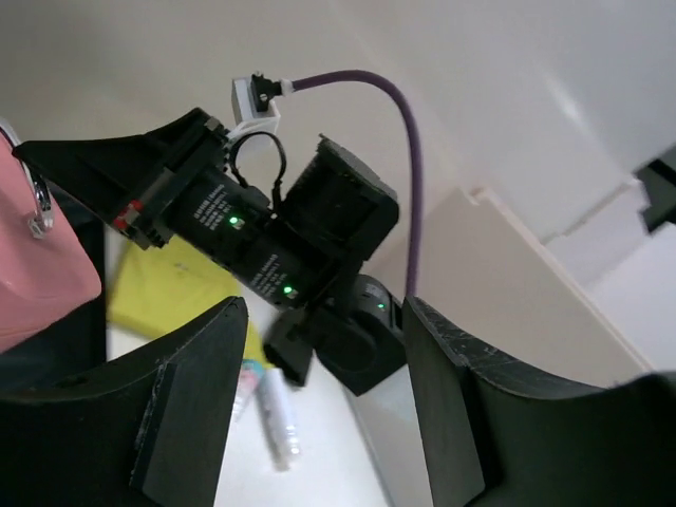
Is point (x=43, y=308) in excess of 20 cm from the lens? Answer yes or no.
Yes.
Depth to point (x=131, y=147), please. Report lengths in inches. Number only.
10.8
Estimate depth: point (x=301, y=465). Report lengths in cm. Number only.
69.9
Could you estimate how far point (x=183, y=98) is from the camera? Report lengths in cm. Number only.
64.2
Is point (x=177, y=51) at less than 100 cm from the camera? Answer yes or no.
Yes.
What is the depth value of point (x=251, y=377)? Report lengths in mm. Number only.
687
